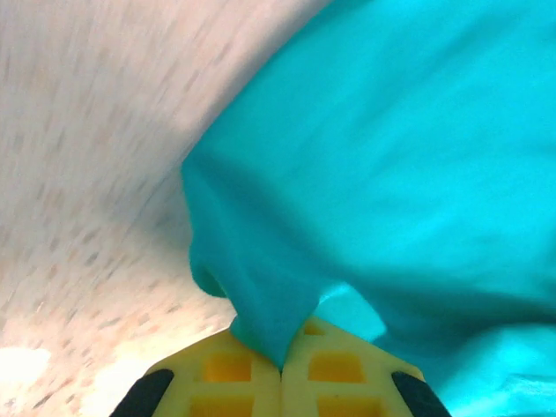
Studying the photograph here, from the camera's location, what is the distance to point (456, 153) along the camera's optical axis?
0.184 meters

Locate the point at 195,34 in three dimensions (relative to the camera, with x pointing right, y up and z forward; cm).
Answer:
(-3.6, 7.4, 14.6)

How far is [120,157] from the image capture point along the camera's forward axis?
136 millimetres

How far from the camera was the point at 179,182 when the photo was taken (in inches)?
5.69

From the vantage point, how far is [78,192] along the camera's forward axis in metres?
0.131

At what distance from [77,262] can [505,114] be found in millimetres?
225

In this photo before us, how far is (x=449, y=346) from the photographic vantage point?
0.577 ft

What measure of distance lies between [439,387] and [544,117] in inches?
6.31

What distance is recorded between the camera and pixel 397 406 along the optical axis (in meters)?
0.054

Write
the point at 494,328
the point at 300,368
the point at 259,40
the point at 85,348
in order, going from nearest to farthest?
1. the point at 300,368
2. the point at 85,348
3. the point at 259,40
4. the point at 494,328

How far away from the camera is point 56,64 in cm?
12.8

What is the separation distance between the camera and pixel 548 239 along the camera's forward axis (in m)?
0.198

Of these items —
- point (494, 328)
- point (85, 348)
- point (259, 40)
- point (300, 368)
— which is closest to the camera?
point (300, 368)

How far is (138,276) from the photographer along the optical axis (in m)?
0.139

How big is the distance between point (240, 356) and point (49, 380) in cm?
10.3

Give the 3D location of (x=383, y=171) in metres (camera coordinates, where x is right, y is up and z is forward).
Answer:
(0.053, 0.019, 0.171)

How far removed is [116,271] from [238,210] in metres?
0.054

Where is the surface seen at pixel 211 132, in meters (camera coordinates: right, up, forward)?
(-0.029, 0.033, 0.148)

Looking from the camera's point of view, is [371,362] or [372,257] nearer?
[371,362]

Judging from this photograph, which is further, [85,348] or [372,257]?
[372,257]

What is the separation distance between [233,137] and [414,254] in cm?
10.9

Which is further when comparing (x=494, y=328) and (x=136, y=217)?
(x=494, y=328)

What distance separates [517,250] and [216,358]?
194mm
